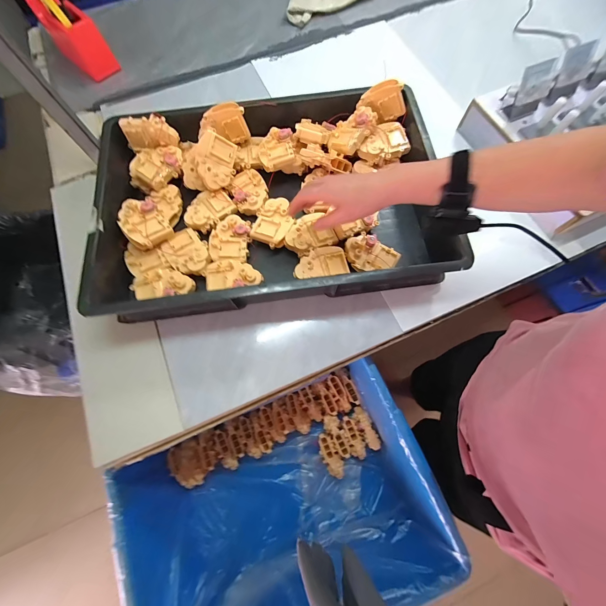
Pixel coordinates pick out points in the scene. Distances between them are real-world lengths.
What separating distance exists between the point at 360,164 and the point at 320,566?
2.061ft

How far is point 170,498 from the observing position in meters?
0.574

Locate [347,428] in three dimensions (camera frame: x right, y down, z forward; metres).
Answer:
(0.106, 0.297, 0.633)

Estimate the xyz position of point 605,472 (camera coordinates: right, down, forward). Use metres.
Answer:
(0.185, 0.104, 0.164)

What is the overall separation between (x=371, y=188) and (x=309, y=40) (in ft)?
2.363

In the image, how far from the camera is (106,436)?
41.8cm

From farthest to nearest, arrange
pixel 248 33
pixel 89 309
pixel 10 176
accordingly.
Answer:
pixel 10 176 > pixel 248 33 > pixel 89 309

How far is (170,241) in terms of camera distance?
493 millimetres

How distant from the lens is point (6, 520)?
97.1cm

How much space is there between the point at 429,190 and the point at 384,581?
0.595 metres

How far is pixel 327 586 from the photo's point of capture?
0.274 m

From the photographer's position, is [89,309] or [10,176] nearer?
[89,309]

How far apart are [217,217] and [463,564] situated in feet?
2.359

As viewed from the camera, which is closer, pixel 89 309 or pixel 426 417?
pixel 89 309

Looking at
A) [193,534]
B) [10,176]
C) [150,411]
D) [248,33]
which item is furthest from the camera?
[10,176]

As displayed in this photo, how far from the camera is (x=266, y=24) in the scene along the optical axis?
2.451 ft

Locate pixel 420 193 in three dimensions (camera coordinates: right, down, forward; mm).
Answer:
(147, -137, 335)

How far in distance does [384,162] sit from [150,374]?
1.928 ft

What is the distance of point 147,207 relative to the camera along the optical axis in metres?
0.482

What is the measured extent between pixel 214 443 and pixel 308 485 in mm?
243

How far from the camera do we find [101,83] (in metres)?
0.686

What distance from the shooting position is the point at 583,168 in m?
0.253

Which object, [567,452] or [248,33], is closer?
[567,452]
